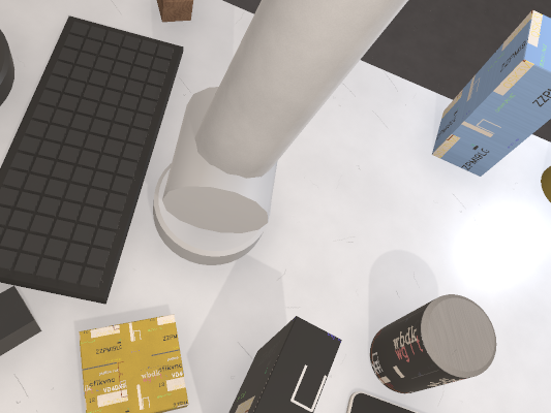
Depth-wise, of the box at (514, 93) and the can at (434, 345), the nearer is the can.
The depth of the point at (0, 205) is 20.9 in.
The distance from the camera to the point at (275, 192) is 24.1 in.
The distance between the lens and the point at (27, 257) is 20.2 in.
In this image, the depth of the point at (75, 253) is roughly 20.7 in.
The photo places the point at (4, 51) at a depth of 22.4 in.
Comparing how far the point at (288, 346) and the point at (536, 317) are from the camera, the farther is the point at (536, 317).
